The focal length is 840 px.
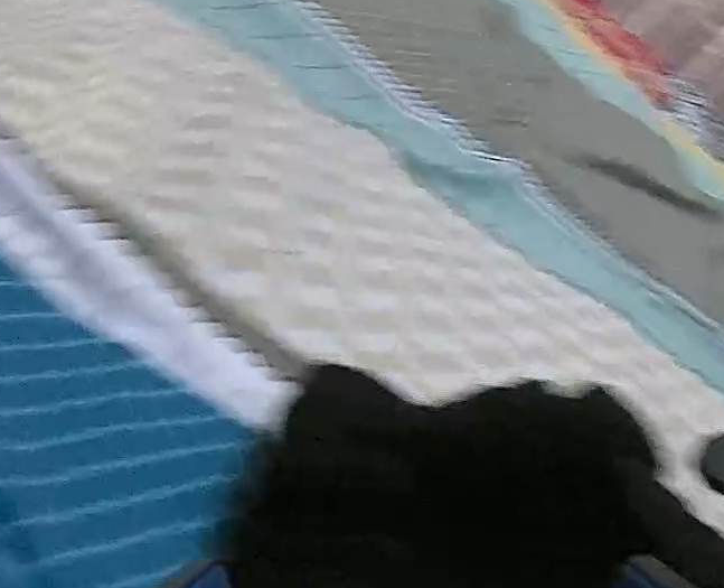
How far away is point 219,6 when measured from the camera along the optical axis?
534mm

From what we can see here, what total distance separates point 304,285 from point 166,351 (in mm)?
109

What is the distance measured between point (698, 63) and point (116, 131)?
1335 mm

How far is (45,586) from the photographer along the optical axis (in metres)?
0.18

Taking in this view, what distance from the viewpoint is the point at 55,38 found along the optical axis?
377mm

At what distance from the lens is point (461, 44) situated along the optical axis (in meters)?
0.70

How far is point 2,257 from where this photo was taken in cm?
25.2

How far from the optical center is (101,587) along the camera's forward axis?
197mm

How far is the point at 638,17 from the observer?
4.519 ft

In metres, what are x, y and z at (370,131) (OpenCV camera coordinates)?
(0.005, -0.113, 0.576)

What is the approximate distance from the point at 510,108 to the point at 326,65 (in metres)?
0.20

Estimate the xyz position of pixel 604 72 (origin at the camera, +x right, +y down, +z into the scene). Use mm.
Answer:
(254, -241, 852)

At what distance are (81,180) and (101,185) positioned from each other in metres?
0.01

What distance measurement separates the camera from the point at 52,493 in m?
0.21

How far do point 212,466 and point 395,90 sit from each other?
1.352 feet

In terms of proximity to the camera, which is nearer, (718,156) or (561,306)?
(561,306)

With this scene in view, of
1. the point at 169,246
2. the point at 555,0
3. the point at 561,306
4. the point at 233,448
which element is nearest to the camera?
the point at 233,448

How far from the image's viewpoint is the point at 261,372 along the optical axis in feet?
1.02

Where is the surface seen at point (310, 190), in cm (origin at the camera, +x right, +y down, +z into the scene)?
(-2.8, -5.6, 45.2)

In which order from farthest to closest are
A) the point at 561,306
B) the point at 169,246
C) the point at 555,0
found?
1. the point at 555,0
2. the point at 561,306
3. the point at 169,246

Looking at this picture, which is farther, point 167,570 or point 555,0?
point 555,0

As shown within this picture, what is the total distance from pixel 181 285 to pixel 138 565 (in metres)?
0.13
